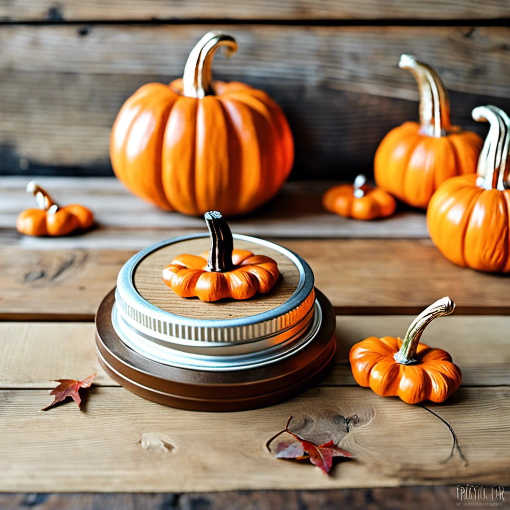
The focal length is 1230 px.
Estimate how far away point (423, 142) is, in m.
0.665
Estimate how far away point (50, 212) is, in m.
0.648
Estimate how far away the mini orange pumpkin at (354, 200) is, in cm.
68.4
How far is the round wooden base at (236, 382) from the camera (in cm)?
49.7
